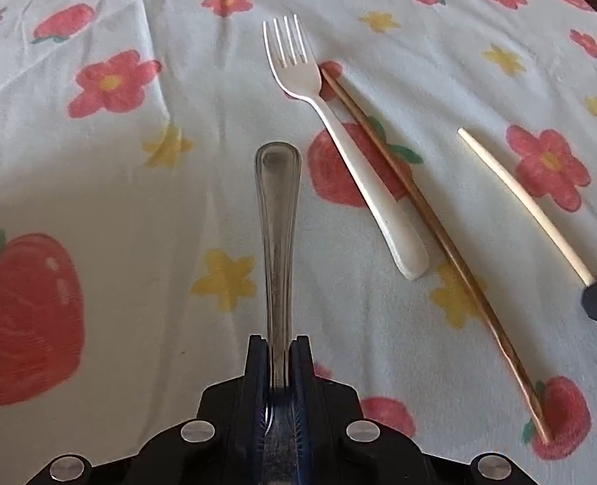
Q1. Tell me how far into the scene pixel (60, 240) sits, measured from the camera. Answer in centimetres. Number only.
A1. 16.6

Q2. I'm wondering how far pixel (197, 158) is from pixel (134, 347). Answer in centimetres. Number only.
A2. 8.8

Q3. From the camera, how far is pixel (555, 179), in centimetres? Number only.
A3. 18.9

Q4. Camera distance of pixel (197, 158), in centimetres? Number only.
A4. 18.6

